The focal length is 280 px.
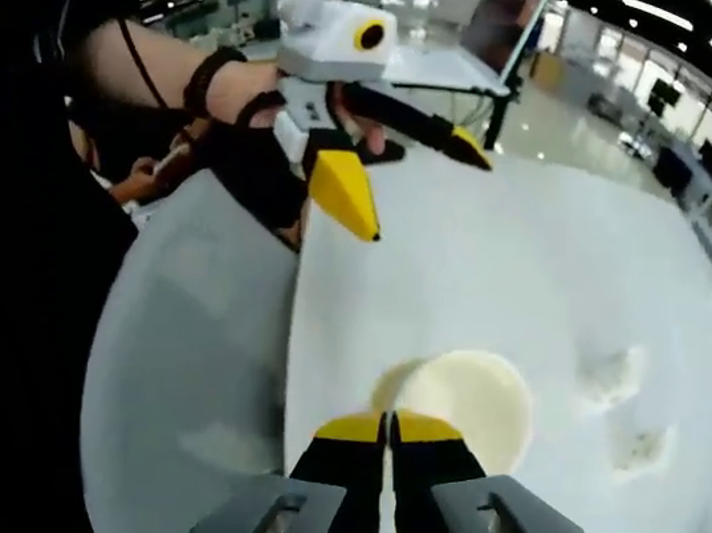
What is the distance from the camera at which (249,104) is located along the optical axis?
176mm

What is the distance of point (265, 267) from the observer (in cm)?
31.0

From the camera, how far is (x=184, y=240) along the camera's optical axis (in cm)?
21.1

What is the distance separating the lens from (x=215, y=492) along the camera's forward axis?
174 millimetres

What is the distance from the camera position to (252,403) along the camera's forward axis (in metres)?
0.257

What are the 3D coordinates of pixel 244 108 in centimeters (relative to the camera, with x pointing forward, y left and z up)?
(18.0, 8.8, 12.2)

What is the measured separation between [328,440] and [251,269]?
23.8 cm

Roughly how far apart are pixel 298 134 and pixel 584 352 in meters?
0.377

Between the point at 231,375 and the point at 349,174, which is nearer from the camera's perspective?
the point at 349,174

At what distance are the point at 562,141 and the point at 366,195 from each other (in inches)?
140.41

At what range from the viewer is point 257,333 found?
28.5 cm

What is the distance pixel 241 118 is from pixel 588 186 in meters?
0.680

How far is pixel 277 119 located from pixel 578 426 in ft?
1.306

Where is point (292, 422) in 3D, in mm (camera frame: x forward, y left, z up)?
(239, 65, -149)

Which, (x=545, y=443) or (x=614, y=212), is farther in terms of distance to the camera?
(x=614, y=212)

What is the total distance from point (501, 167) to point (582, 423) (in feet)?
1.532

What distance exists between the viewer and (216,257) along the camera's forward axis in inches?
9.63

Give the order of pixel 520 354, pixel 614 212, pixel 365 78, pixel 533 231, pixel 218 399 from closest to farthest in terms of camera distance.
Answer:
pixel 365 78 → pixel 218 399 → pixel 520 354 → pixel 533 231 → pixel 614 212

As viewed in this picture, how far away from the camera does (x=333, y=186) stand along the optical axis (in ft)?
0.425

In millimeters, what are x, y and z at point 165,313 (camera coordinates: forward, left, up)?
(188, 156, -34)

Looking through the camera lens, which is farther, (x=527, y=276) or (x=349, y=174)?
(x=527, y=276)

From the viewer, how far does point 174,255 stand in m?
0.201

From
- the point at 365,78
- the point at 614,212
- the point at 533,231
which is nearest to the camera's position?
the point at 365,78
